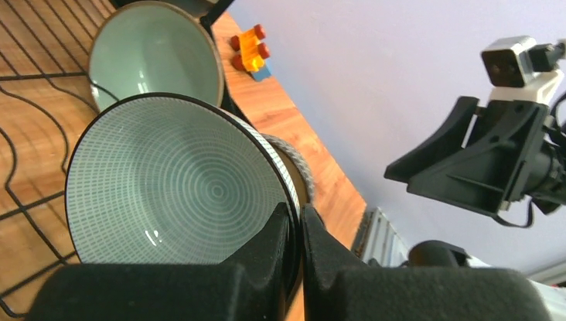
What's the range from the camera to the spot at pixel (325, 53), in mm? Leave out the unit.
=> 717
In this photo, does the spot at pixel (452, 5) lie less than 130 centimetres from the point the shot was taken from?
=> yep
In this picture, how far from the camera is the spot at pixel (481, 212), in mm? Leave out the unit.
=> 275
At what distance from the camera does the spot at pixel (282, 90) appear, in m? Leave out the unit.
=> 0.71
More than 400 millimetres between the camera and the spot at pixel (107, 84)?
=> nope
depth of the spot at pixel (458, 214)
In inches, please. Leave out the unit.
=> 28
